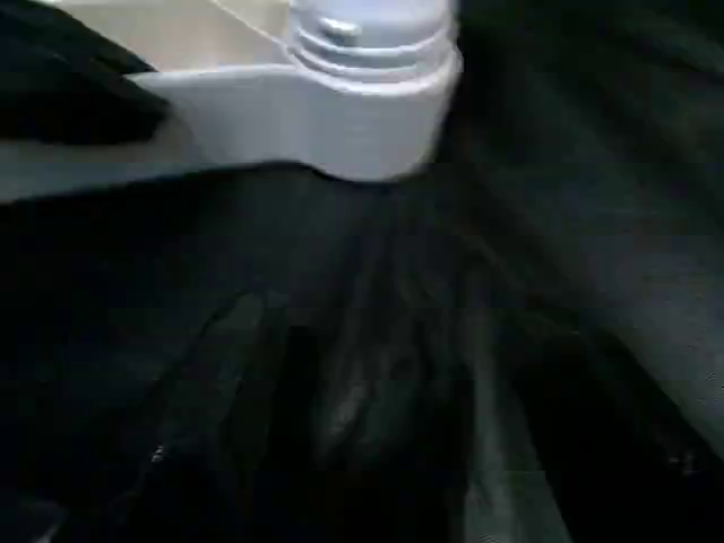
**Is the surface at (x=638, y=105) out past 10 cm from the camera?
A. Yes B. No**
A. Yes

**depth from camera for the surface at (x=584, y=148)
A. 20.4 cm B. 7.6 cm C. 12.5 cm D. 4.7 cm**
A. 20.4 cm

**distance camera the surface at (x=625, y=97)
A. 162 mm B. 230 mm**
B. 230 mm

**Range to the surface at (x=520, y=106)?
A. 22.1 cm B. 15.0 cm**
A. 22.1 cm

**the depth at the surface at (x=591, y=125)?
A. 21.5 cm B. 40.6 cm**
A. 21.5 cm

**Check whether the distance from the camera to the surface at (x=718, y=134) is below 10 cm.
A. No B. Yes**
A. No

